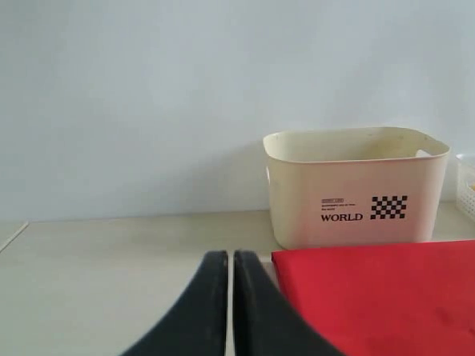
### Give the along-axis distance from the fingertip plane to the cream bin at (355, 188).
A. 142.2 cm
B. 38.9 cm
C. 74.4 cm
B

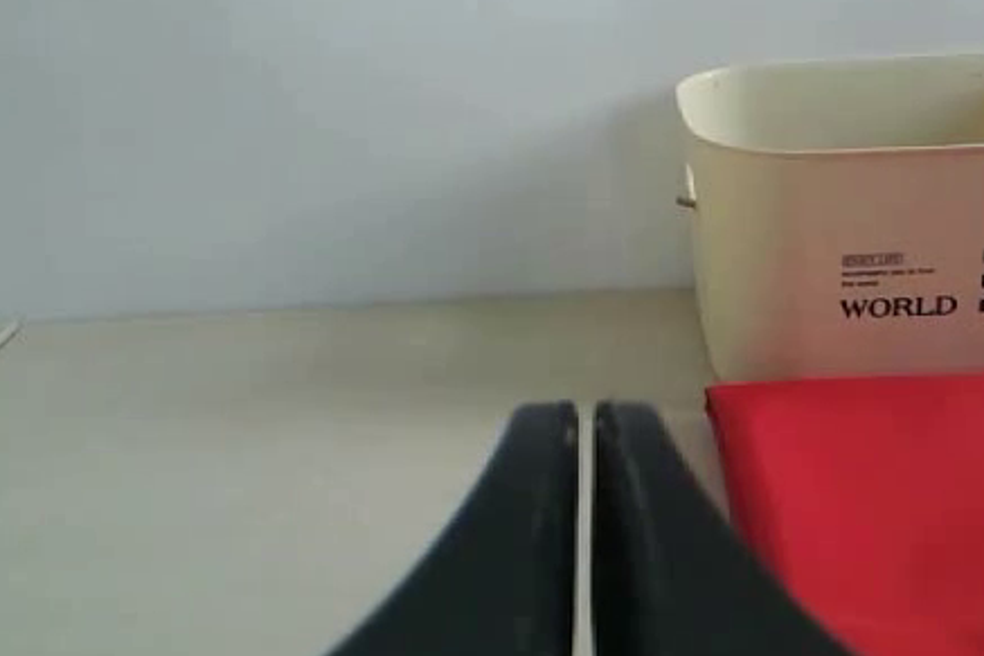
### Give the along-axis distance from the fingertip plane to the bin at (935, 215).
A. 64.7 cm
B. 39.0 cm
B

